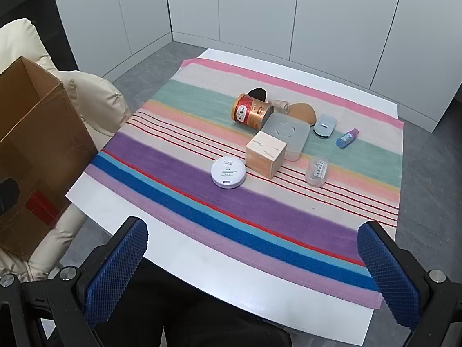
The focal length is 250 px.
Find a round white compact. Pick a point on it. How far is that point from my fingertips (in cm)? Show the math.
Where the fingertips would meet: pixel (252, 216), depth ≈ 12.9 cm
Round white compact: pixel (228, 173), depth ≈ 39.6 cm
Forward = object depth - fingertip depth = 39.6 - 12.9 = 26.7 cm
Right of the fingertips ≈ -3.6 cm
Down from the fingertips ≈ 0.4 cm
Distance = √(forward² + right² + down²) = √(26.7² + (-3.6)² + 0.4²) = 26.9 cm
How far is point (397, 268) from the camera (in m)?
0.07
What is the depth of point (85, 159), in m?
0.42
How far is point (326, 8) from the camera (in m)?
1.02
